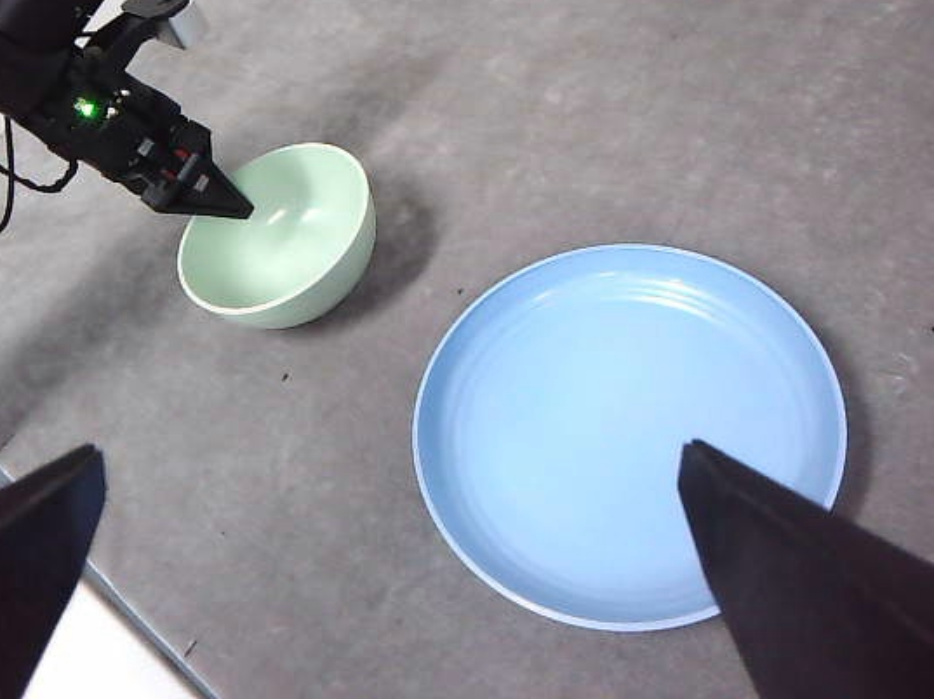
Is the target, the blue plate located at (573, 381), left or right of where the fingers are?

right

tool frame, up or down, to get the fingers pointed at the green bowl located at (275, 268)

down

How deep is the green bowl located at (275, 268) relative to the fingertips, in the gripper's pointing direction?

39.7 cm

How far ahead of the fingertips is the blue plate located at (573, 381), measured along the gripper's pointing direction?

26.2 cm

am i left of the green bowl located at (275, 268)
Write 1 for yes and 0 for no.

0

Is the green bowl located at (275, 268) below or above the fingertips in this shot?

above

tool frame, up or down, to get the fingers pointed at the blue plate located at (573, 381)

down

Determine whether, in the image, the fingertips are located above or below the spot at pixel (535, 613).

above

